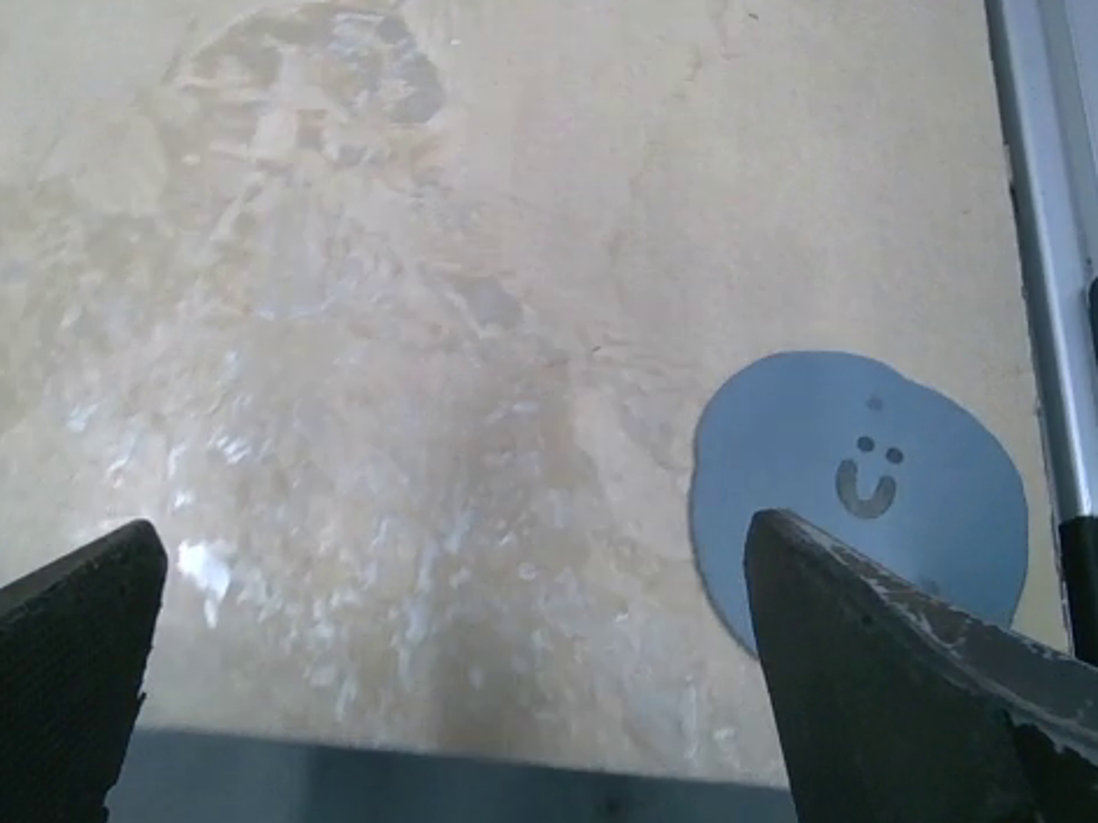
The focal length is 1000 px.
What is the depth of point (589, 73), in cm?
29.3
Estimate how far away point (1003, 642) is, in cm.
9.5
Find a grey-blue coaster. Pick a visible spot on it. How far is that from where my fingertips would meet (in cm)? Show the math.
Where the fingertips would meet: pixel (460, 537), depth: about 14.8 cm
Grey-blue coaster: pixel (836, 440), depth: about 24.9 cm
Ahead = object depth - fingertip depth = 24.9 - 14.8 = 10.1 cm
Right of the fingertips: about 8.8 cm
Down from the fingertips: about -0.7 cm
Distance = sqrt(ahead^2 + right^2 + down^2) = sqrt(10.1^2 + 8.8^2 + (-0.7)^2) = 13.4 cm
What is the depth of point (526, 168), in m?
0.281
